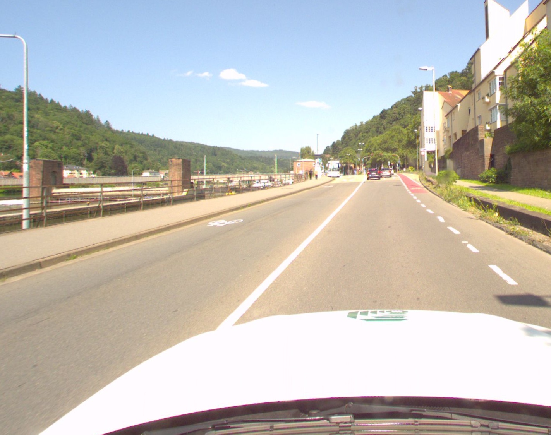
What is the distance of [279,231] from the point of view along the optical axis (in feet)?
32.8

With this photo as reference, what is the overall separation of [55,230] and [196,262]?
5.59 metres

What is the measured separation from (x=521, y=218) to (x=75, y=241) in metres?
10.3

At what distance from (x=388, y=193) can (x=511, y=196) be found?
30.5 ft

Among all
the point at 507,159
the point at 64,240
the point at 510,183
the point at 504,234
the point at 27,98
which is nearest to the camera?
the point at 504,234

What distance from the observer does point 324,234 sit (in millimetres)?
9083

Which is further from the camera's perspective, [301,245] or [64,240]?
[64,240]

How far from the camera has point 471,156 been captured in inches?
1100

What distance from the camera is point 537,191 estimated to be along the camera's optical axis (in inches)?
554

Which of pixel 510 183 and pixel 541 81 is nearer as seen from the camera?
pixel 541 81

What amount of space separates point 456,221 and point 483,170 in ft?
59.8

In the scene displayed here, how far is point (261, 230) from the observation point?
10.4 metres

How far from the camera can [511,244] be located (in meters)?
6.75

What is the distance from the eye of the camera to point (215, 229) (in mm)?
11592

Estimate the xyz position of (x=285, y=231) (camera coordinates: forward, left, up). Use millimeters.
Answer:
(10095, -335, -340)

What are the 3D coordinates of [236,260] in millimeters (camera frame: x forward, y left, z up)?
(7131, 592, -722)

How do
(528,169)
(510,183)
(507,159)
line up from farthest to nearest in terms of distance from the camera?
(507,159) > (510,183) > (528,169)

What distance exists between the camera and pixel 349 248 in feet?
24.1

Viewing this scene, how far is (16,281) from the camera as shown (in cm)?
716

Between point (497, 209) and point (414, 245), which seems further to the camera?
point (497, 209)

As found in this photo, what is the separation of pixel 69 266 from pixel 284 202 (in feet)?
40.0

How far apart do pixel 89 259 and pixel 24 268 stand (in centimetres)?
98

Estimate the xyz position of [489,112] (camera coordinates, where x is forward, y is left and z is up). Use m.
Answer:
(32.39, -20.91, 10.06)
